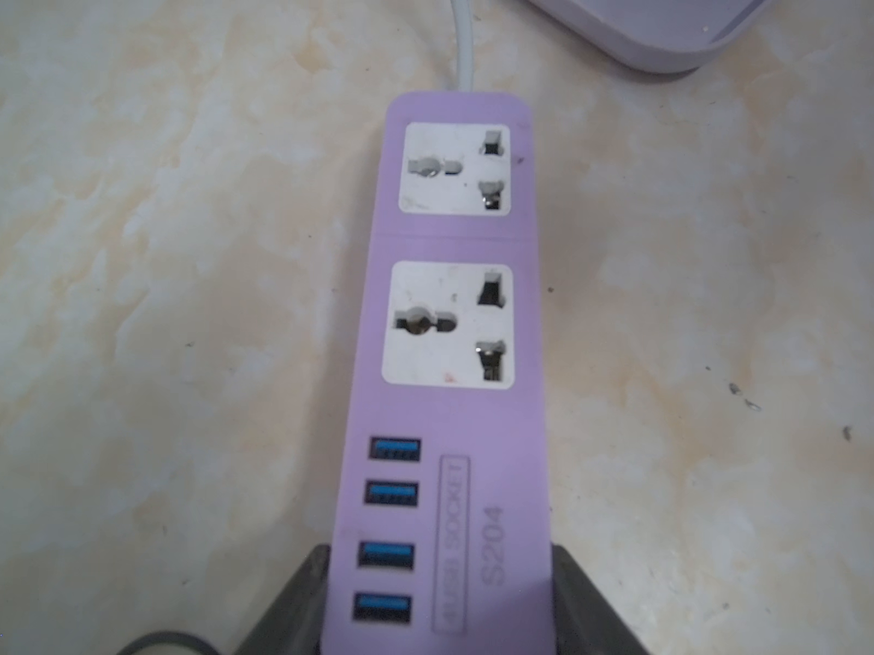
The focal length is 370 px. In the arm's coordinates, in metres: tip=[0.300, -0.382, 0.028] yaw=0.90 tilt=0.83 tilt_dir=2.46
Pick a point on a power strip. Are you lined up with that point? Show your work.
Power strip: at (441, 569)
Where the gripper would land if it went straight down: (419, 541)
Gap right in the picture: about 0.004 m
Gap up in the picture: about -0.002 m
Picture right, in the arm's axes = (cos(yaw), sin(yaw)) = (cos(0.90), sin(0.90)) = (0.622, 0.783)
Picture up, in the arm's axes = (-sin(yaw), cos(yaw)) = (-0.783, 0.622)
Move = gap right * picture right + gap up * picture up = 0.004 * (0.622, 0.783) + (-0.002) * (-0.783, 0.622) = (0.004, 0.002) m
Goal = tip + move = (0.300, -0.382) + (0.004, 0.002) = (0.304, -0.380) m
Distance to move = sqrt(0.004^2 + 0.002^2) = 0.004 m
Lined up (within 0.02 m)? 0.004 < 0.02, so yes
